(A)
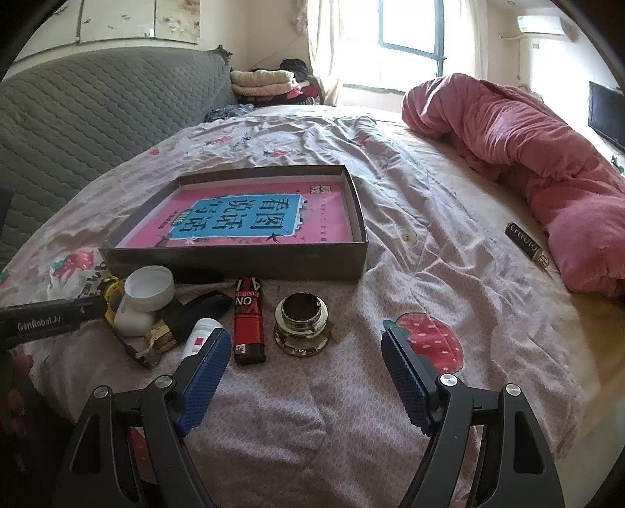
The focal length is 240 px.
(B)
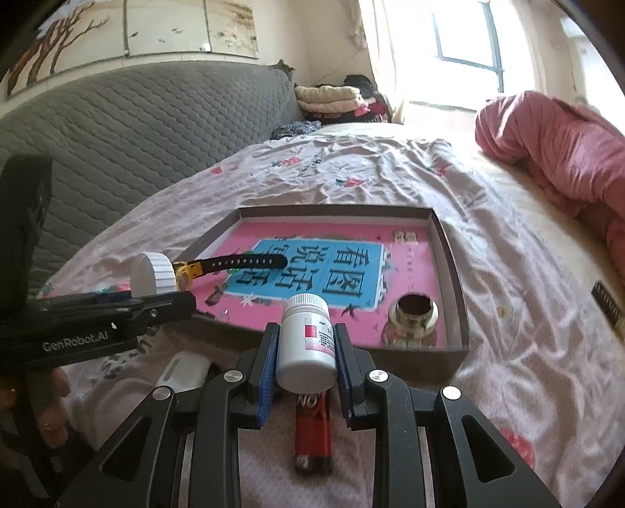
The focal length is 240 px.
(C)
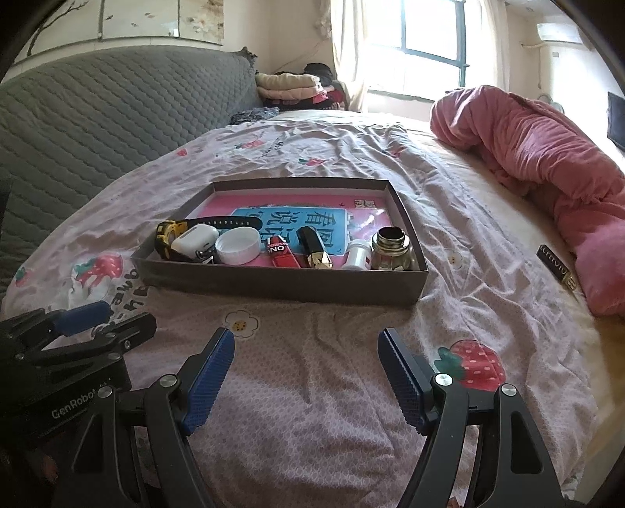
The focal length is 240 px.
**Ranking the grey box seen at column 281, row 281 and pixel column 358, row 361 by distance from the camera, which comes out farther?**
the grey box seen at column 281, row 281

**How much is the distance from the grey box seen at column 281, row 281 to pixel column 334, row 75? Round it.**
112 inches

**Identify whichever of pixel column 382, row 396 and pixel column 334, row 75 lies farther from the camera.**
pixel column 334, row 75

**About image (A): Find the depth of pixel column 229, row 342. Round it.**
4 inches

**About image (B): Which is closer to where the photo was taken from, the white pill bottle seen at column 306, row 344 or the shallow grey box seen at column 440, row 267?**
the white pill bottle

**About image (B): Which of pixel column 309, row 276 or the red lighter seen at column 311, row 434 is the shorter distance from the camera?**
the red lighter seen at column 311, row 434

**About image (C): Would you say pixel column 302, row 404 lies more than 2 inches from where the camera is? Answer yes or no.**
yes

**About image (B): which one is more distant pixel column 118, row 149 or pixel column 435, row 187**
pixel column 118, row 149

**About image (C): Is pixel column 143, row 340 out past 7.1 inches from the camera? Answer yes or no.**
no

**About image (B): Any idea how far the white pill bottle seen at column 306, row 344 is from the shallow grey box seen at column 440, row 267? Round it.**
7 inches

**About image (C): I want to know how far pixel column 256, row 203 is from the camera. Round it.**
15 inches

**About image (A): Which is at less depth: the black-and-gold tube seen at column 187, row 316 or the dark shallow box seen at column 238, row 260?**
the black-and-gold tube

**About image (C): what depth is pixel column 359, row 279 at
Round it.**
7 inches

